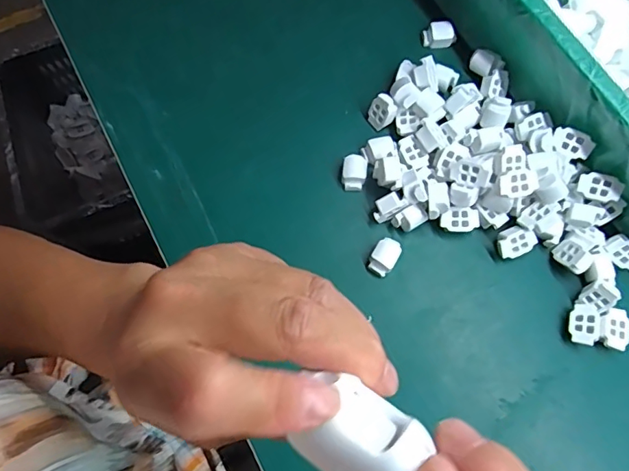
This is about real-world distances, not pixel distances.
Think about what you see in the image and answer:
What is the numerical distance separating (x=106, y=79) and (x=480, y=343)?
350 millimetres

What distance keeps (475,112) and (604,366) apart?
204 mm

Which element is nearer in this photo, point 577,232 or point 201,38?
point 577,232

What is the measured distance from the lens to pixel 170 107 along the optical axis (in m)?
0.401

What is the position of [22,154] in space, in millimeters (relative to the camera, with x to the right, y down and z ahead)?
(-522, -145, 885)

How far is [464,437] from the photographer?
5.91 inches

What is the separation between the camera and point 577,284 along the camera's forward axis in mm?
359

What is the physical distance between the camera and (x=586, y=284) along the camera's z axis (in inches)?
13.94

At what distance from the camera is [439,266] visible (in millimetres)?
365

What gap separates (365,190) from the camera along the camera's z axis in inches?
14.88

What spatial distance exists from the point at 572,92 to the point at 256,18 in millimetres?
260

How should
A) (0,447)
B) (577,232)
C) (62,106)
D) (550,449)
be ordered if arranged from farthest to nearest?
(62,106) > (577,232) > (550,449) > (0,447)

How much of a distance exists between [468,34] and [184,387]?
38.9 cm

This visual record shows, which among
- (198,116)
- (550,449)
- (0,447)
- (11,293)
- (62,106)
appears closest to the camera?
(0,447)

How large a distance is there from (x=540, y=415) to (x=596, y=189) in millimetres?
160

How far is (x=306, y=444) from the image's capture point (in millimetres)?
149

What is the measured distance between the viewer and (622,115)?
12.28 inches

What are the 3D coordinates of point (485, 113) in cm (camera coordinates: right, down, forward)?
(12.8, -9.2, 37.5)

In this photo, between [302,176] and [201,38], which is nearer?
[302,176]

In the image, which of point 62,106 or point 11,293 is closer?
point 11,293

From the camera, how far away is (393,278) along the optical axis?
36.0cm

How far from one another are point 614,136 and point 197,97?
30.7 centimetres

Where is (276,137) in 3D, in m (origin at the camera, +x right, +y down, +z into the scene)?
(-0.030, -0.078, 0.392)
